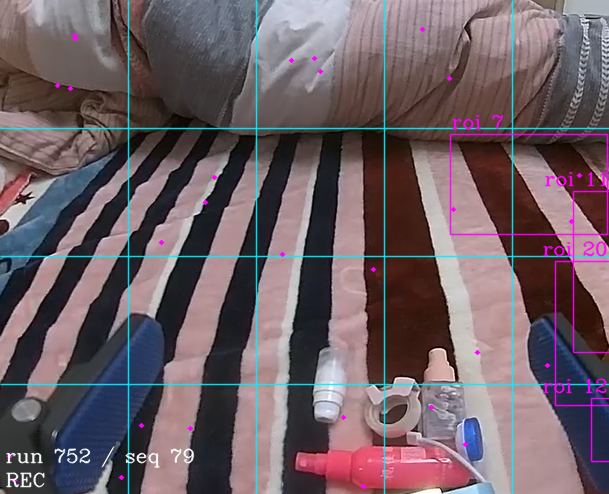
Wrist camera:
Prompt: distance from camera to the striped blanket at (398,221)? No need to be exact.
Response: Around 50 cm

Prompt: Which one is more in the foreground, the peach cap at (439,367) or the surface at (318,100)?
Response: The peach cap at (439,367)

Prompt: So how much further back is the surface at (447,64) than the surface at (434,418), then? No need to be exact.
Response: Around 25 cm

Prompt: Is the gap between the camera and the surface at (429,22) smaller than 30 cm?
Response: No

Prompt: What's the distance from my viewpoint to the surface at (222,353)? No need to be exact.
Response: Around 37 cm

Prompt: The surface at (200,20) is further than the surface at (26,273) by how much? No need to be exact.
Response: Around 8 cm

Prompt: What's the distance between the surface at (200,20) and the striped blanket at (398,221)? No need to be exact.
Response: Around 38 cm

